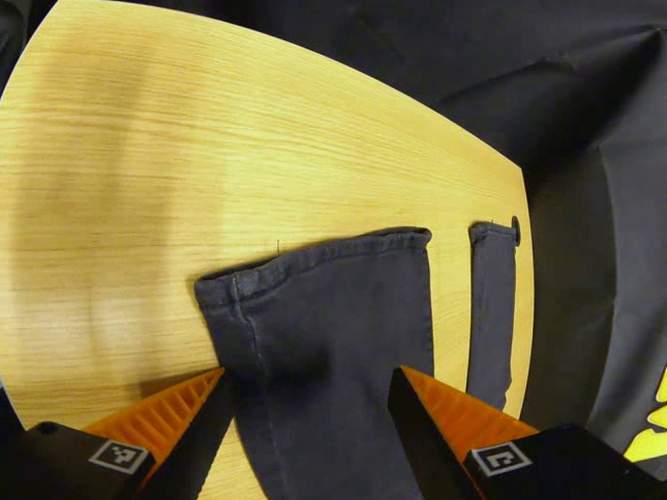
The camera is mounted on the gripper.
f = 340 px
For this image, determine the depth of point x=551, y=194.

It's about 57.3 cm away.

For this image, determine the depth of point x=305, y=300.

It's about 16.8 cm away.

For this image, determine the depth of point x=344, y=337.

It's about 18.7 cm away.

